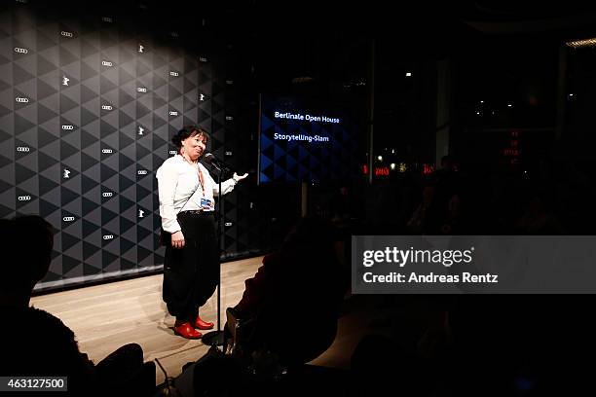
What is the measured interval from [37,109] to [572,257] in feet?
16.1

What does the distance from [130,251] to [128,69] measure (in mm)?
2030

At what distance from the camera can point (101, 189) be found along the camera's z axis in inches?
194

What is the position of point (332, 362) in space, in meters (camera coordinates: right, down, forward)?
(0.24, 1.15, 3.23)

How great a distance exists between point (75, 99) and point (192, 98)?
1.41 m

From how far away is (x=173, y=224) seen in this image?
3314 mm

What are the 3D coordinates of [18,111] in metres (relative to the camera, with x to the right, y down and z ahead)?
(-2.61, -0.81, 4.29)

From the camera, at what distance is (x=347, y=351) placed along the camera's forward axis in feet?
11.3

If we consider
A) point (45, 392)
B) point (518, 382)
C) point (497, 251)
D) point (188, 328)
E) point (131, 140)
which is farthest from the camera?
point (131, 140)

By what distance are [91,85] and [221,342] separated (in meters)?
3.06

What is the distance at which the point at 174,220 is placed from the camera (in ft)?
10.9

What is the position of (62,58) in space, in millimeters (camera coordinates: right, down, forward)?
(-2317, -1377, 4535)

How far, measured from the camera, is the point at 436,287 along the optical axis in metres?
5.10

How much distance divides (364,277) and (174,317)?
2.21 meters

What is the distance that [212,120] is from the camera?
593 centimetres

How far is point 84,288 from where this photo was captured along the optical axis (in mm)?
4852

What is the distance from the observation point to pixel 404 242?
5.02m

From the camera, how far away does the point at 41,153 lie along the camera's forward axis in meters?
4.47

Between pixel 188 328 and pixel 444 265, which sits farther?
pixel 444 265

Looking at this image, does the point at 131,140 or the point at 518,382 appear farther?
the point at 131,140

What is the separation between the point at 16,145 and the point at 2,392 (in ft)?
12.6

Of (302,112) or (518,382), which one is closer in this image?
(518,382)

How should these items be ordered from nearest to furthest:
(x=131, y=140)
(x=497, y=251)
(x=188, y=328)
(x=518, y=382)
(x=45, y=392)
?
(x=45, y=392) < (x=518, y=382) < (x=188, y=328) < (x=497, y=251) < (x=131, y=140)
